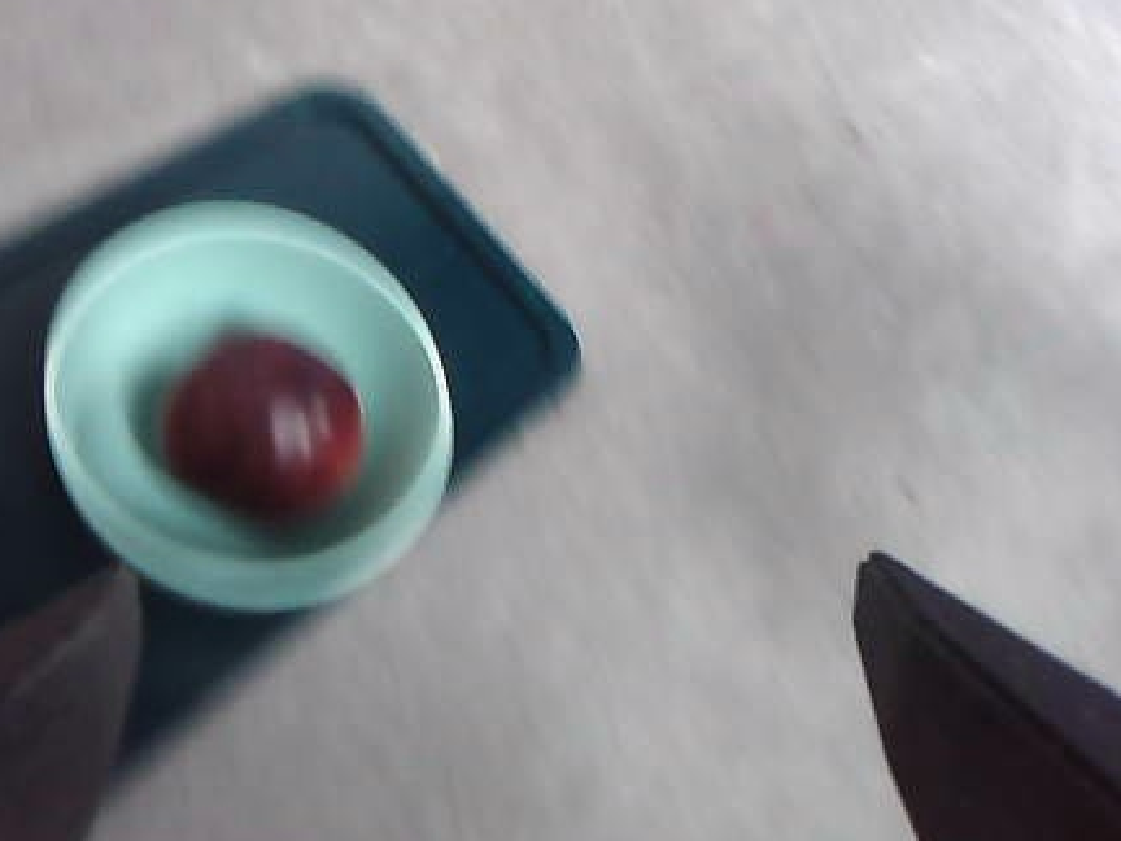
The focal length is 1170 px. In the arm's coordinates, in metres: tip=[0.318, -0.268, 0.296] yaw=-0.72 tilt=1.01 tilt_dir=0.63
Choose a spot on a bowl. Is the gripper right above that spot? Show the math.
Bowl: at (115, 408)
Spot straight below the gripper: below the picture
Error right in the picture ≈ -0.049 m
Error up in the picture ≈ 0.144 m
Picture right, in the arm's axes = (cos(yaw), sin(yaw)) = (cos(-0.72), sin(-0.72)) = (0.752, -0.659)
Picture up, in the arm's axes = (-sin(yaw), cos(yaw)) = (0.659, 0.752)
Move = error right * picture right + error up * picture up = -0.049 * (0.752, -0.659) + 0.144 * (0.659, 0.752) = (0.058, 0.141) m
Goal = tip + move = (0.318, -0.268) + (0.058, 0.141) = (0.376, -0.127) m
Distance to move = sqrt(0.058^2 + 0.141^2) = 0.152 m
Lined up (within 0.02 m)? 0.152 >= 0.02, so no
